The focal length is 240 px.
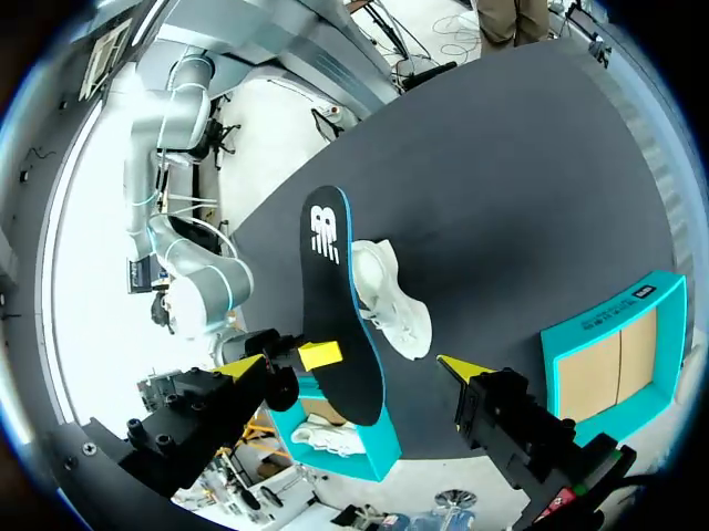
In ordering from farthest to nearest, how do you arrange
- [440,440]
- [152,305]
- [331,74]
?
1. [152,305]
2. [331,74]
3. [440,440]

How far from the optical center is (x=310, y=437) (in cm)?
58.9

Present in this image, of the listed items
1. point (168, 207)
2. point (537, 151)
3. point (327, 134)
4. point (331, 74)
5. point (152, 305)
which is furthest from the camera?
point (168, 207)

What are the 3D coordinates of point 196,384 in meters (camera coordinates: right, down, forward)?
(-0.056, 0.041, 0.063)

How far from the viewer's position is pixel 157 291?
6.768 feet

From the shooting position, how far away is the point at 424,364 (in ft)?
1.651

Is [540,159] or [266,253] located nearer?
[540,159]

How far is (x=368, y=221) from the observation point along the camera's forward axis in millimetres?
570

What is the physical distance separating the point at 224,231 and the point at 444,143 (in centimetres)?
270.2

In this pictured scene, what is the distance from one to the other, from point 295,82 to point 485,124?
0.671 metres

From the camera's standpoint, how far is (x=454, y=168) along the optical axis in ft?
1.449

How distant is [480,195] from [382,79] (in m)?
0.727

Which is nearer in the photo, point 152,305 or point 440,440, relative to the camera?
point 440,440

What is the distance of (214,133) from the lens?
2.331 metres

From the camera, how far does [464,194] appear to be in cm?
43.6

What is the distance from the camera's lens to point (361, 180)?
573 millimetres

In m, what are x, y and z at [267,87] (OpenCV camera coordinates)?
(-1.056, -2.271, 2.095)

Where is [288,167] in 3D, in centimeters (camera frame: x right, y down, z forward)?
(-55.9, -90.3, 184.7)

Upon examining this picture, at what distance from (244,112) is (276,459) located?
4.661m

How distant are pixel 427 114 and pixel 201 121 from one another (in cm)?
50.0

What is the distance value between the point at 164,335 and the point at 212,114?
3494mm

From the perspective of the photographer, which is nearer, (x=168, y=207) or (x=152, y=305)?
(x=152, y=305)

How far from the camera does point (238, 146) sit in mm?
2368
